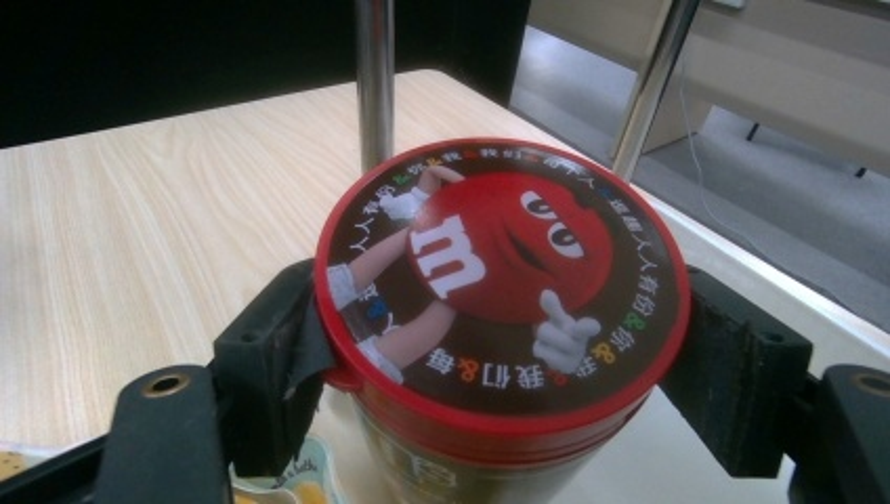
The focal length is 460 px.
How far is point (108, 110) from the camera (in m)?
0.723
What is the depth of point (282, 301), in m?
0.076
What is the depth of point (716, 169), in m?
1.741
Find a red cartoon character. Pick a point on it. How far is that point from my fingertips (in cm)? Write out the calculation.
Where the fingertips would meet: at (480, 278), depth: about 11.2 cm
Red cartoon character: at (504, 261), depth: about 8.1 cm
Ahead = object depth - fingertip depth = 8.1 - 11.2 = -3.1 cm
Right of the fingertips: about 0.2 cm
Down from the fingertips: about -0.5 cm
Straight-line distance = sqrt(ahead^2 + right^2 + down^2) = sqrt((-3.1)^2 + 0.2^2 + (-0.5)^2) = 3.1 cm
